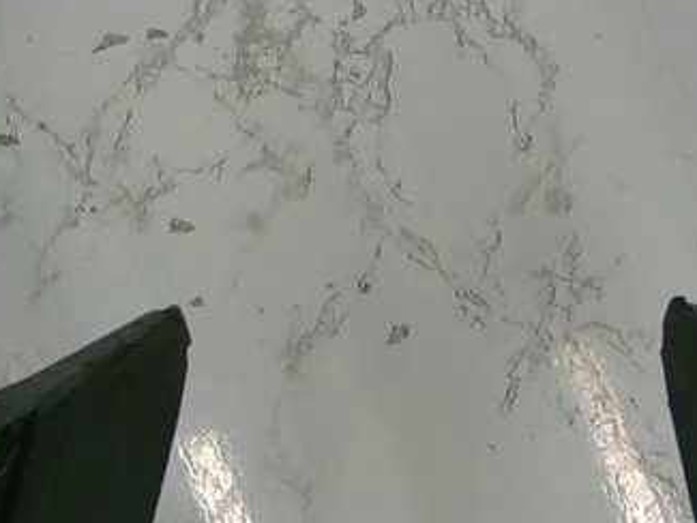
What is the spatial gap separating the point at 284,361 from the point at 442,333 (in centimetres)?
6.8

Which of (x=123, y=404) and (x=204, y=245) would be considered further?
(x=204, y=245)

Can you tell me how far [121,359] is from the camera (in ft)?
0.403

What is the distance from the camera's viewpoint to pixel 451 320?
362 millimetres

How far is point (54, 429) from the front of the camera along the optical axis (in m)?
0.102

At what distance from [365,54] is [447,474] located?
0.189 metres

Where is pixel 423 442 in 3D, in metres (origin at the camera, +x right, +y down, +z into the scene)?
(0.032, 0.076, 0.354)

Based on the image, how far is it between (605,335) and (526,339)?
35 millimetres

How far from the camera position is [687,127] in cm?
37.5

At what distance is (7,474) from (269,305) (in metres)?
0.272

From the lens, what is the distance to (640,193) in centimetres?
37.0

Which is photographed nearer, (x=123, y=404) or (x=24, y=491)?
(x=24, y=491)

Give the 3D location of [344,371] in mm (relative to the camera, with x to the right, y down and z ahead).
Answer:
(-1, 46, 359)

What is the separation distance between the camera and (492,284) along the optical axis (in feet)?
1.195

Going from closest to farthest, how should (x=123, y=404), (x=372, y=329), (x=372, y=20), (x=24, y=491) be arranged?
(x=24, y=491) → (x=123, y=404) → (x=372, y=329) → (x=372, y=20)

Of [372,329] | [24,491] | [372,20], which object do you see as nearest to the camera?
[24,491]

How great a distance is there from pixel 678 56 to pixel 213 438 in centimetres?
27.2

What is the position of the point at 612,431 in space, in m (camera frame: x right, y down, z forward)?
(0.113, 0.073, 0.353)

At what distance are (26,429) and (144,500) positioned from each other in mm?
40

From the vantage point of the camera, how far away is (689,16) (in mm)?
385

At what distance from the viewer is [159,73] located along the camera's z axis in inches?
15.01

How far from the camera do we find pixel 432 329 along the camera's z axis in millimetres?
361
